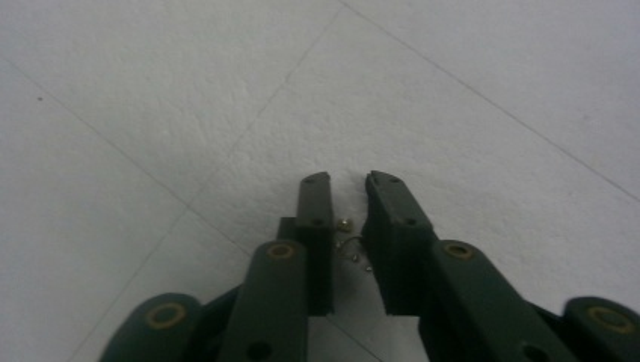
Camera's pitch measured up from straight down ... 6°
